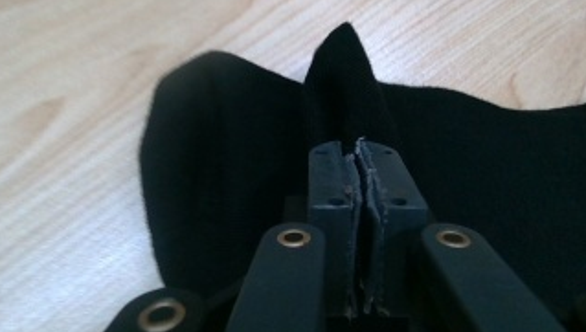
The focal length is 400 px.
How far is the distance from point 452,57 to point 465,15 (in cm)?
2.4

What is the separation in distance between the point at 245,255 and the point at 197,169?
0.091 feet

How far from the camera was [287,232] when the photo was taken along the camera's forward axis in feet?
0.243

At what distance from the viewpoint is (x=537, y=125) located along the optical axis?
0.125 metres

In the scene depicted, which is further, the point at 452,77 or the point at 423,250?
the point at 452,77

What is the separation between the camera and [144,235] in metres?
0.114

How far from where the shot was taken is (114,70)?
14.4 centimetres

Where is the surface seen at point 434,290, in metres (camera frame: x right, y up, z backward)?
(0.023, -0.020, -0.065)

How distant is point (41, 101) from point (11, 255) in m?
0.052

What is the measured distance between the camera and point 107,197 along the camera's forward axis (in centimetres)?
12.6

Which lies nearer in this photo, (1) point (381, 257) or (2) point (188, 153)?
(1) point (381, 257)

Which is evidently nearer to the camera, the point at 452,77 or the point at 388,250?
the point at 388,250

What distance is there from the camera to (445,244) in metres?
0.069

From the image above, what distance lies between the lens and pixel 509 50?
5.97 inches

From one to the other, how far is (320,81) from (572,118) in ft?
0.278

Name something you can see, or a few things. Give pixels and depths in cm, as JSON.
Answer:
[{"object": "black sock", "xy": [509, 171], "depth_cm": 11.2}]

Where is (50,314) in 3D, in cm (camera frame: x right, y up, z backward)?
(-6.6, -4.0, -11.2)

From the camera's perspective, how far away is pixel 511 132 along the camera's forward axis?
12.2cm
